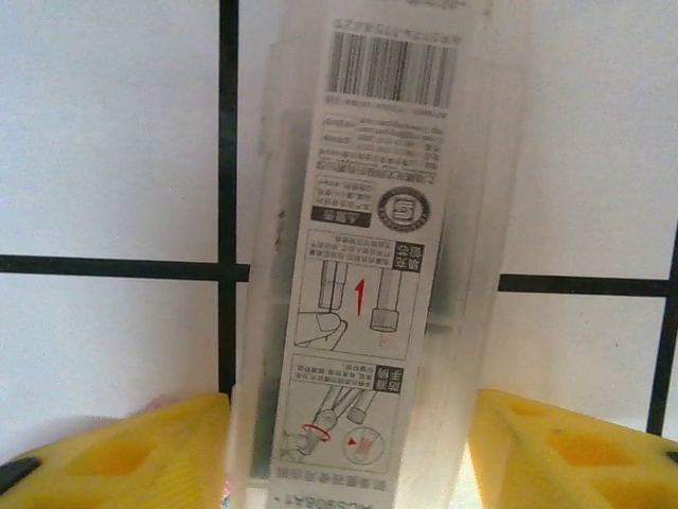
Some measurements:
What's the as-the-crow-flies distance from the spot at pixel (x=435, y=352) to the spot at pixel (x=325, y=353) in inches? Return JSON.
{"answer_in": 0.8}
What is the depth value of the spot at pixel (x=435, y=352) in inches? Return JSON.
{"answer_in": 3.1}
What's the depth to the spot at pixel (x=260, y=157) in inches? Return JSON.
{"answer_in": 3.5}
Between the spot at pixel (x=69, y=156) and the spot at pixel (x=129, y=302), how far is it in inches? Return JSON.
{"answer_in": 1.3}
Check whether the spot at pixel (x=76, y=446) lies at a greater depth than the spot at pixel (x=24, y=278). Return JSON.
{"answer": false}
Along the viewing direction, how far away is the spot at pixel (x=69, y=156) in inches? Return JSON.
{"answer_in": 3.4}
What's the range from the camera to the spot at pixel (x=129, y=302) in inches? Return JSON.
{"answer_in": 3.6}
i need the depth for the spot at pixel (x=325, y=353)
Answer in inches. Return JSON.
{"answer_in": 3.0}
